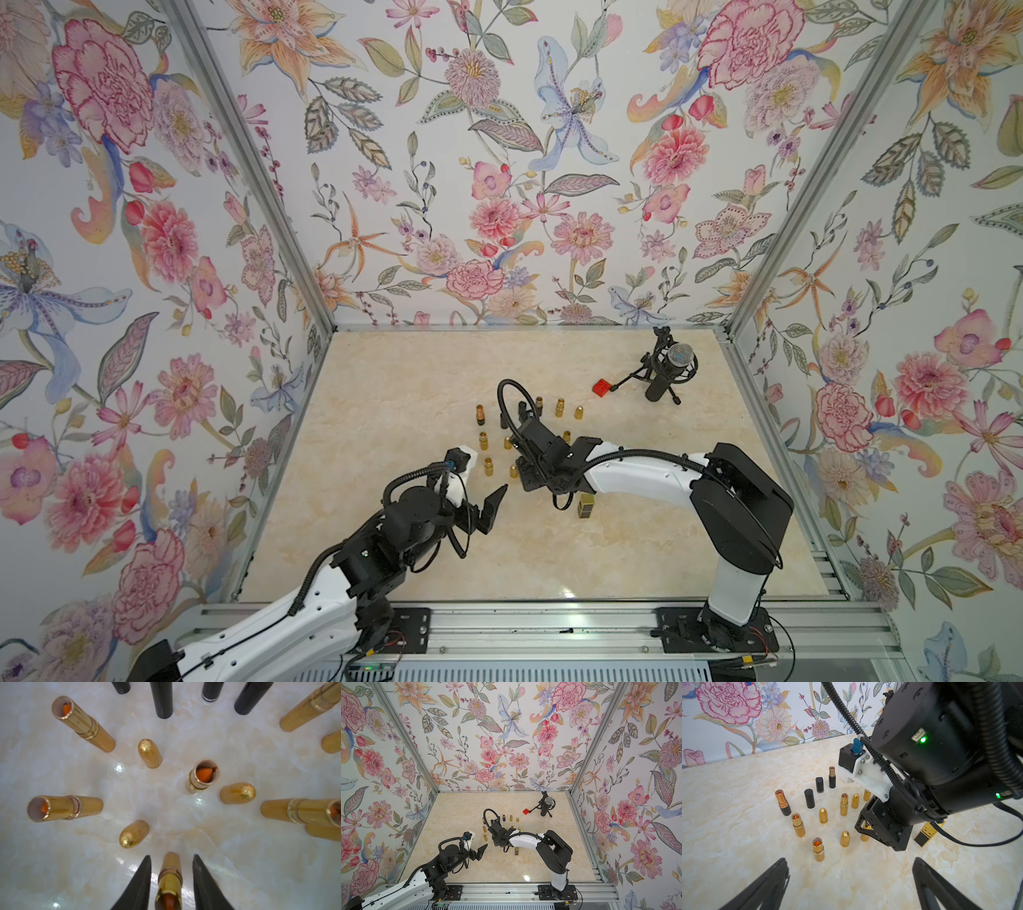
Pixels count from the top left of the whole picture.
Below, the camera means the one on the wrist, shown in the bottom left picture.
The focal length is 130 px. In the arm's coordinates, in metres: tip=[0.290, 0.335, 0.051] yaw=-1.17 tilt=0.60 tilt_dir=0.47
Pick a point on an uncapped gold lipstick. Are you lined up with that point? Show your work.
Uncapped gold lipstick: pixel (170, 876)
Going straight down, the gripper lands at: (172, 861)
Error right in the image: about -0.001 m
Error up in the image: about -0.005 m
Image right, in the arm's axes = (cos(yaw), sin(yaw)) = (cos(-1.17), sin(-1.17)) = (0.390, -0.921)
Image up, in the arm's axes = (-sin(yaw), cos(yaw)) = (0.921, 0.390)
Move = error right * image right + error up * image up = -0.001 * (0.390, -0.921) + (-0.005) * (0.921, 0.390) = (-0.005, -0.001) m
New position = tip + move = (0.290, 0.335) + (-0.005, -0.001) = (0.285, 0.334) m
Distance to move = sqrt((-0.005)^2 + (-0.001)^2) = 0.005 m
Lined up (within 0.02 m)? 0.005 < 0.02, so yes
